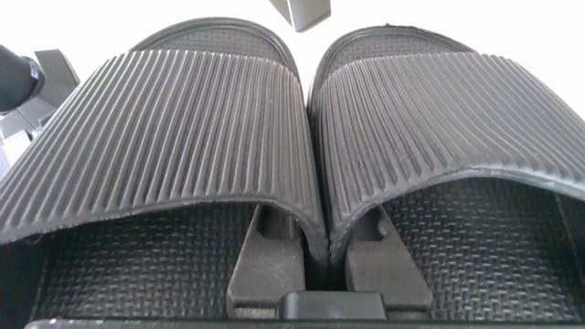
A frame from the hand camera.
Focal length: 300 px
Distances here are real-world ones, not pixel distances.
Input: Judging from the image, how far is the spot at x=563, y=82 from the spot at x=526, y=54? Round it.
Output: My estimate is 2 inches.
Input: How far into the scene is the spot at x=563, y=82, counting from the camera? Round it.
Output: 11 inches or so.
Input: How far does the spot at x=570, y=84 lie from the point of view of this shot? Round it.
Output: It's roughly 11 inches from the lens.
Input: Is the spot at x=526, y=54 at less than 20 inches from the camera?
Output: Yes
